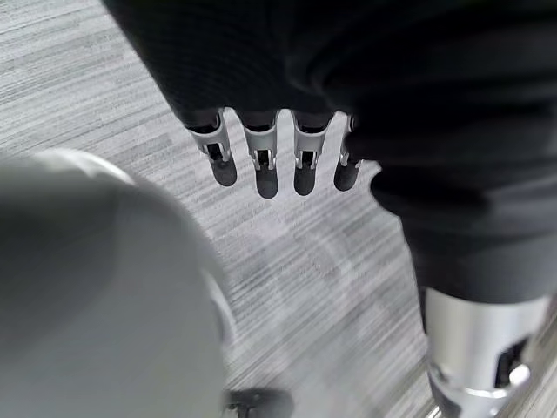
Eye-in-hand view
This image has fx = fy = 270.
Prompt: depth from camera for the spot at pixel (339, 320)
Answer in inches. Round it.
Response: Roughly 23 inches from the viewpoint.

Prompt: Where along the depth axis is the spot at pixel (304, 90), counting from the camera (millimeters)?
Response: The depth is 71 millimeters.

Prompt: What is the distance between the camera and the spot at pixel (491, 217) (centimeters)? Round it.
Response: The spot at pixel (491, 217) sits about 6 centimeters away.

